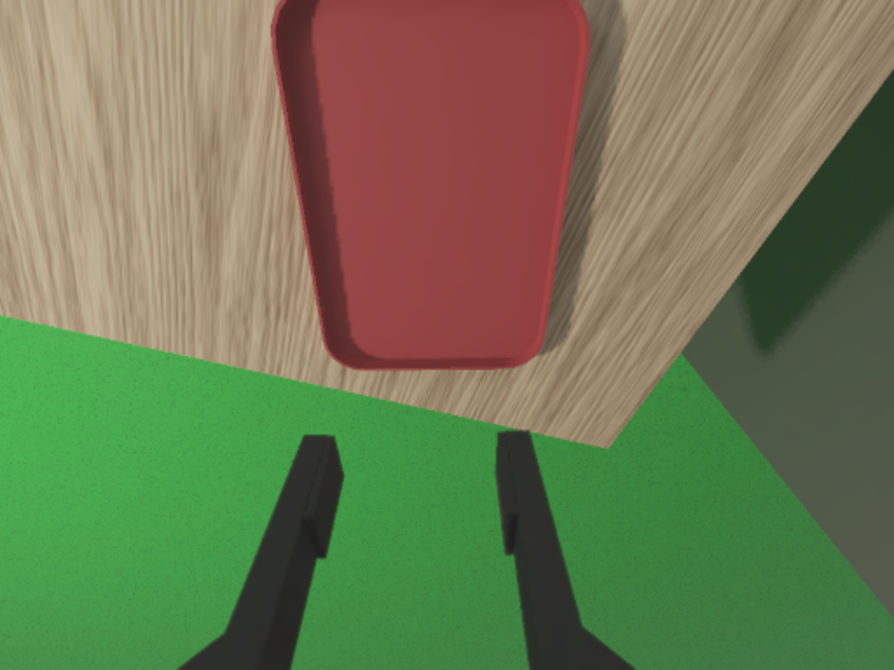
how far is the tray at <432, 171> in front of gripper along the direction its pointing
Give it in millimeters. The fingertips would draw even with the tray at <432, 171> after a forward move of 232 millimeters.
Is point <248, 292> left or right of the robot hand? To bring the tool in line with point <248, 292>, nudge it left.
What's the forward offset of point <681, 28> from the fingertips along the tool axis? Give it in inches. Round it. The approach-axis offset between the TCP and point <681, 28> is 9 inches.
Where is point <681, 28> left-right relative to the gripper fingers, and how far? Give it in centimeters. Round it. The lateral shift required before the jaws line up with point <681, 28> is 15 centimeters right.
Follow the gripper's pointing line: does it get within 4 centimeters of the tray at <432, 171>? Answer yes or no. yes
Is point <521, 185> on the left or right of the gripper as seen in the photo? Relative to the gripper, point <521, 185> is on the right.
